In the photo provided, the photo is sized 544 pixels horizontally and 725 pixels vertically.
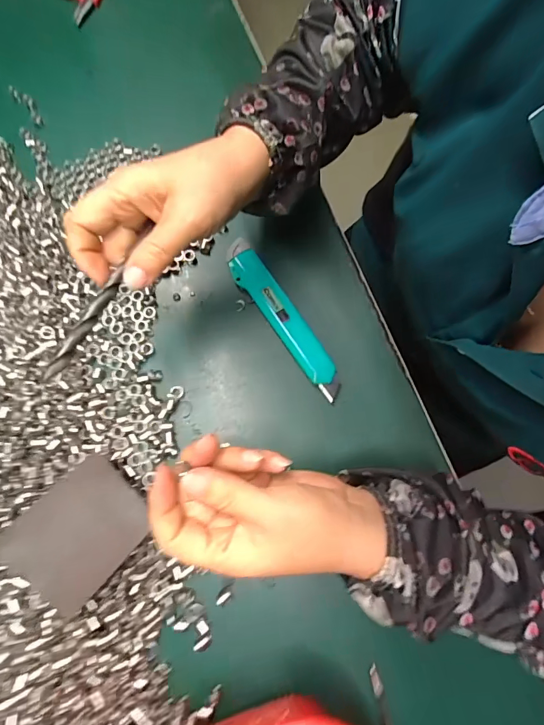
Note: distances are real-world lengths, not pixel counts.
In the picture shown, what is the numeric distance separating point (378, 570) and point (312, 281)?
9.42 inches

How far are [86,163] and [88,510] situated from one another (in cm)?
31.1

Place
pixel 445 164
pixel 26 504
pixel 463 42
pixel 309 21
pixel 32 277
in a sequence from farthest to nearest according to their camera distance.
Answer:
pixel 32 277
pixel 26 504
pixel 309 21
pixel 445 164
pixel 463 42

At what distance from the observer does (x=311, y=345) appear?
35.0 cm

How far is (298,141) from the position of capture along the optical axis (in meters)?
0.25

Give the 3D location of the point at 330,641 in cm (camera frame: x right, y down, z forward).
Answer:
(4.7, 22.5, 34.2)

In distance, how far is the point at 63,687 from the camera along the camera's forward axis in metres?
0.28

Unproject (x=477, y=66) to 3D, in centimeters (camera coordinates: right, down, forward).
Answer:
(10.4, -15.1, 20.2)

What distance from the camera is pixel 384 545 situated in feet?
0.76

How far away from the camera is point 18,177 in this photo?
38.5cm

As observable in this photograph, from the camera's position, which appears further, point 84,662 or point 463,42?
point 84,662

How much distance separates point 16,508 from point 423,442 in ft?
1.02

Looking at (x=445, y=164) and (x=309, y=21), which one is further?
(x=309, y=21)

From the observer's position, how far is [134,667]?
30.2 cm

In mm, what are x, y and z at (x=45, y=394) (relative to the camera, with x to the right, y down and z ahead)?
(-178, 25, 326)

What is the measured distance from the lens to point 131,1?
1.457 feet

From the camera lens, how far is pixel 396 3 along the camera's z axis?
9.53 inches

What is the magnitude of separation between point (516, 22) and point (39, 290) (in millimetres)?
367

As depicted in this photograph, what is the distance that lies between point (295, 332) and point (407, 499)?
0.519ft

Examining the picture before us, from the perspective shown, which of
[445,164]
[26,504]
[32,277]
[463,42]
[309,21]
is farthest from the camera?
[32,277]

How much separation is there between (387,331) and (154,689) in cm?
32.9

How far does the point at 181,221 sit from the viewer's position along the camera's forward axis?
229 millimetres

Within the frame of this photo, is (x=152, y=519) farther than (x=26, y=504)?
No
